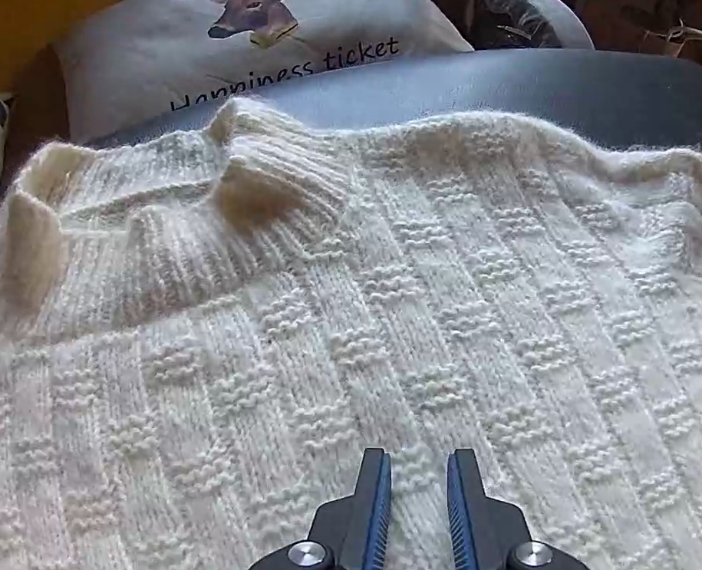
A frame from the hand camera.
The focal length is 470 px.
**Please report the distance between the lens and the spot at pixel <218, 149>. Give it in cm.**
17.3 cm

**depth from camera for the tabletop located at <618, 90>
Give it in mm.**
239 mm

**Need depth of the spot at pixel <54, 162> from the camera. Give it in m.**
0.161 m

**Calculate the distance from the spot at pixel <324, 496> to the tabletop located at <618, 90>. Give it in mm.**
275 mm

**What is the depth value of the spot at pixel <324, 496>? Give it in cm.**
10.6 cm

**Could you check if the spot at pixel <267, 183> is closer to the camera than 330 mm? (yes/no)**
yes

